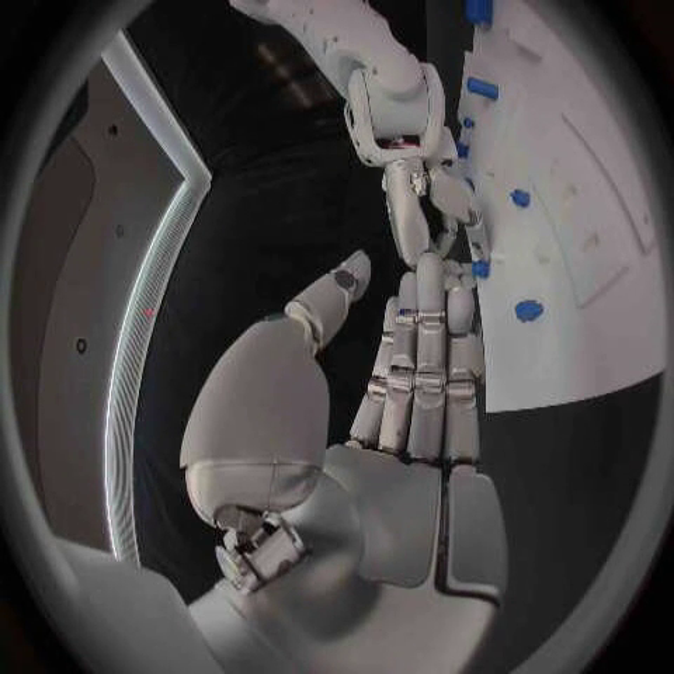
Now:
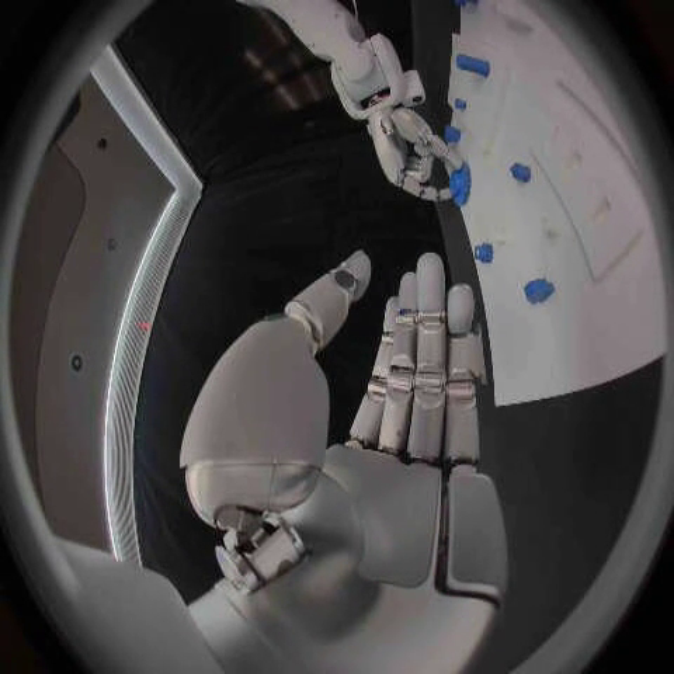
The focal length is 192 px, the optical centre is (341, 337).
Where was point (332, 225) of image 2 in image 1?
[338, 226]
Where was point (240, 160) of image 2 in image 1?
[250, 155]
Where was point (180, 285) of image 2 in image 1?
[186, 275]
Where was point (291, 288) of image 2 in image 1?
[291, 287]
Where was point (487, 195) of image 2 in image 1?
[488, 215]
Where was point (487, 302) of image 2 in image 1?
[483, 316]
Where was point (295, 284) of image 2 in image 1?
[300, 282]
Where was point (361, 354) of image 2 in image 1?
[362, 355]
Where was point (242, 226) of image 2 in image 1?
[249, 221]
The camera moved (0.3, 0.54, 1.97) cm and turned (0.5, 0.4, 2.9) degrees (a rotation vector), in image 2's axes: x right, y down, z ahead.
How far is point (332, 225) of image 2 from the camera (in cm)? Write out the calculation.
In image 1: (338, 226)
Lens distortion: too large to triangulate
Depth by eye ≈ 83.0 cm
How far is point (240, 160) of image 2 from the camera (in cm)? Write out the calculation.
In image 1: (250, 155)
Lens distortion: too large to triangulate
Depth by eye ≈ 110.8 cm
